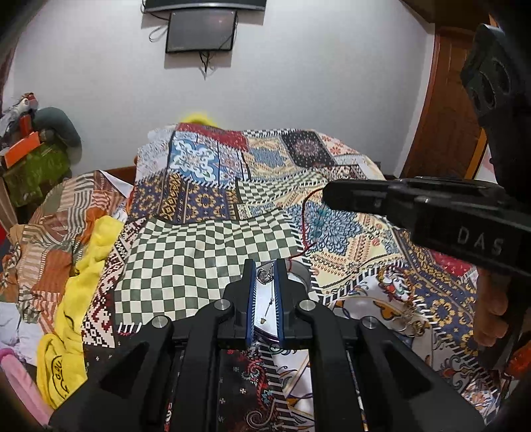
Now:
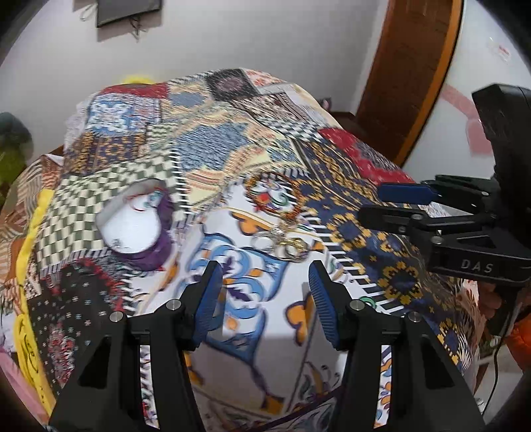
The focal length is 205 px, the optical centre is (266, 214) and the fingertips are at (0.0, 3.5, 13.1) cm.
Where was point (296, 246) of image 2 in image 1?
[417, 327]
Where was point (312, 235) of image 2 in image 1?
[423, 317]
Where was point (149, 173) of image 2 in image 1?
[272, 247]
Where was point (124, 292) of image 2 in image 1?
[268, 369]
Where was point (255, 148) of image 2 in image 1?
[370, 238]
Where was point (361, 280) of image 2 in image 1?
[451, 345]
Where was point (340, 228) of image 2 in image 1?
[437, 310]
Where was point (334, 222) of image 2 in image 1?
[433, 306]
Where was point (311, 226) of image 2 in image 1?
[422, 310]
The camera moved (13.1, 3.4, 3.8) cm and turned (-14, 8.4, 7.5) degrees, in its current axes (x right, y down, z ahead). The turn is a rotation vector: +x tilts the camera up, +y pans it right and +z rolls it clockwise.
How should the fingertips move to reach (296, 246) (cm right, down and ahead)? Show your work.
In image 1: (417, 327)
Lens distortion: too large to triangulate
Depth by eye ≈ 16.8 cm
Right of the camera = (x - centre x) * depth / focal length = (296 - 266) * 16.8 / 205 = 2.5 cm
Down from the camera = (y - centre y) * depth / focal length = (246 - 214) * 16.8 / 205 = 2.6 cm
Offset = (right, down, depth) - fingertips = (2.5, 2.6, 16.8) - (0.0, 3.5, 13.1) = (2.5, -0.9, 3.7) cm
Would closing now pinch that exact spot? no
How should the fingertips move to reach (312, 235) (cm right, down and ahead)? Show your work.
In image 1: (423, 317)
Lens distortion: too large to triangulate
Depth by eye ≈ 17.6 cm
Right of the camera ≈ 4.1 cm
Down from the camera ≈ 1.8 cm
Offset = (right, down, depth) - fingertips = (4.1, 1.8, 17.6) - (0.0, 3.5, 13.1) = (4.1, -1.7, 4.5) cm
Would closing now pinch that exact spot? no
